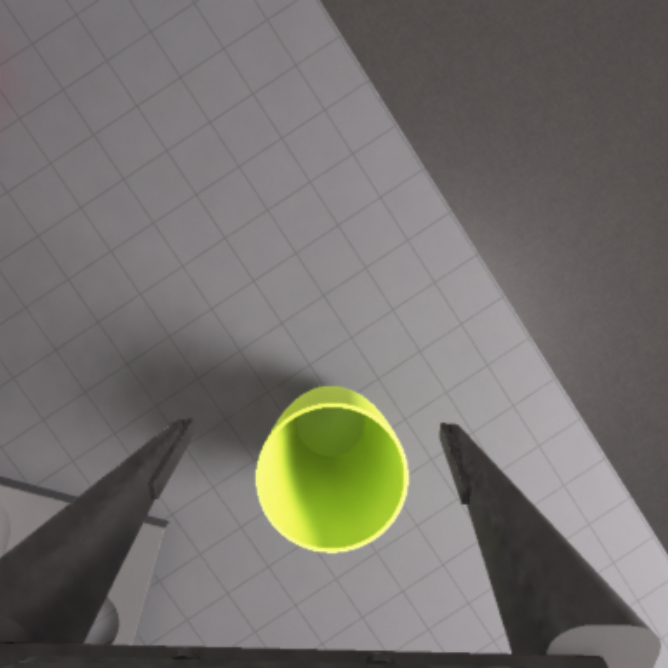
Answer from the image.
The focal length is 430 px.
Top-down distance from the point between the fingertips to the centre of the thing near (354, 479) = 3.3 cm
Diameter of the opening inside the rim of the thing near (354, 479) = 6.7 cm
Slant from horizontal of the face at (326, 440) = 0 deg
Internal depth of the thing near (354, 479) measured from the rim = 9.8 cm
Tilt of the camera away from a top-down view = 3 deg
